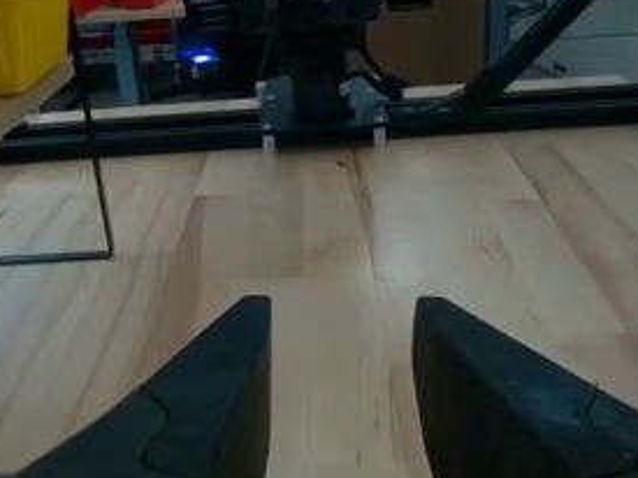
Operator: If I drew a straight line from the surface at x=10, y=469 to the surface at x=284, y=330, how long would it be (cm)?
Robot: 17 centimeters
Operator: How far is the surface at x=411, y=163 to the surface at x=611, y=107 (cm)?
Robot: 23 centimeters
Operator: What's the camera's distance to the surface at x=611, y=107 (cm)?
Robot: 75 centimeters
